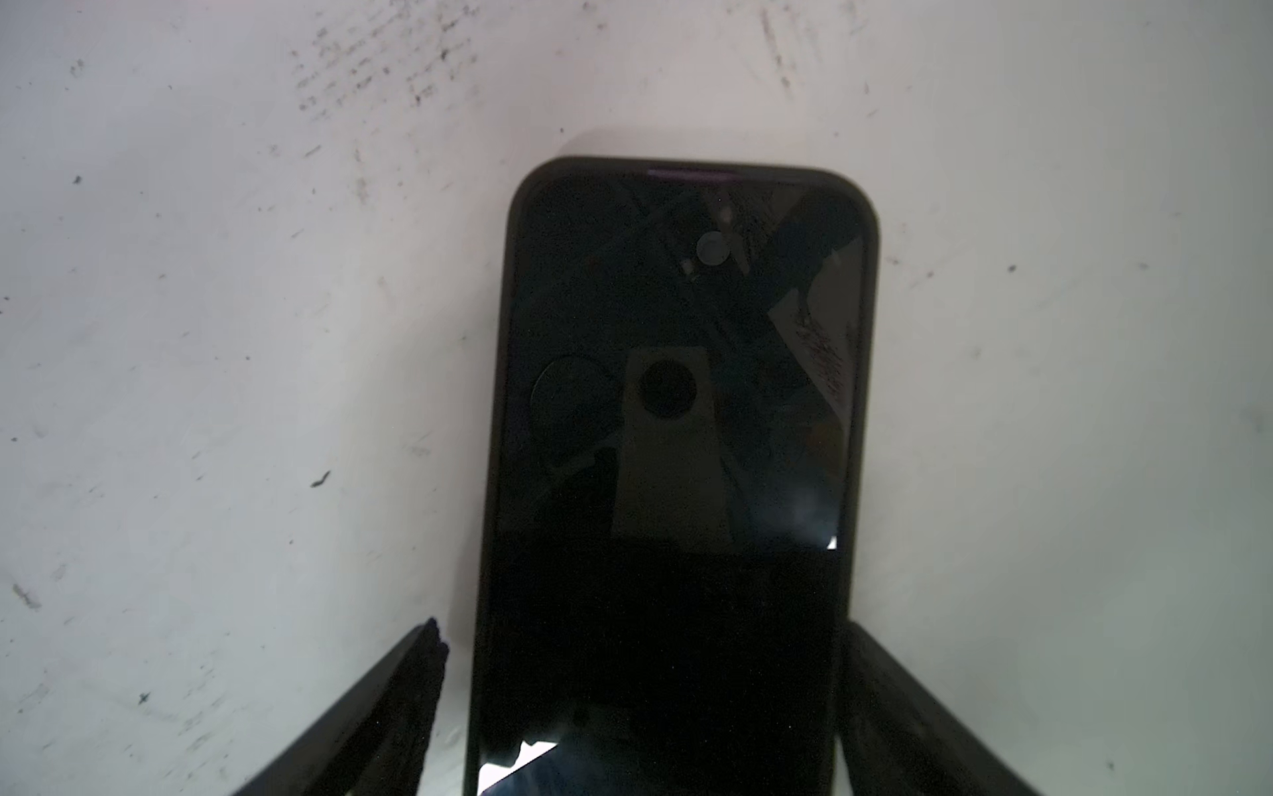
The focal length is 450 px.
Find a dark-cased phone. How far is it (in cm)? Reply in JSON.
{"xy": [681, 413], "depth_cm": 9.3}
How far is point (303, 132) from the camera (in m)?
0.107
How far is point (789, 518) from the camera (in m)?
0.092
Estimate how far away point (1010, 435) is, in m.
0.095
